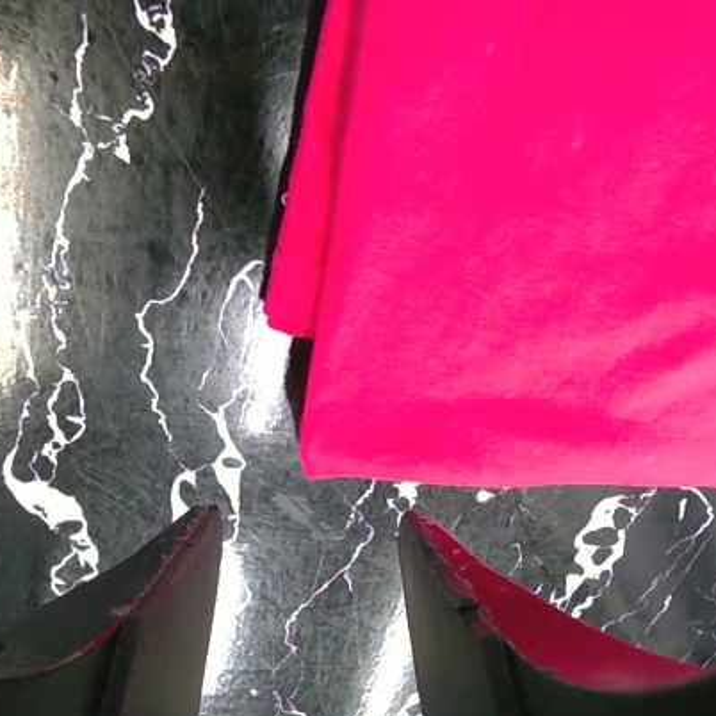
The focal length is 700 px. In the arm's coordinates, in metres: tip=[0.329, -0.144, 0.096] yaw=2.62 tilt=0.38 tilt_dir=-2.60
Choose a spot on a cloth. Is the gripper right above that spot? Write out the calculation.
Cloth: pixel (583, 244)
Going straight down, the gripper lands at: (262, 360)
Error right in the image ≈ 0.088 m
Error up in the image ≈ 0.041 m
Image right, in the arm's axes = (cos(yaw), sin(yaw)) = (cos(2.62), sin(2.62)) = (-0.867, 0.498)
Image up, in the arm's axes = (-sin(yaw), cos(yaw)) = (-0.498, -0.867)
Move = error right · image right + error up · image up = 0.088 · (-0.867, 0.498) + 0.041 · (-0.498, -0.867) = (-0.097, 0.008) m
New position = tip + move = (0.329, -0.144) + (-0.097, 0.008) = (0.232, -0.136) m
Distance to move = √((-0.097)² + 0.008²) = 0.097 m
Lined up (within 0.02 m)? 0.097 ≥ 0.02, so no
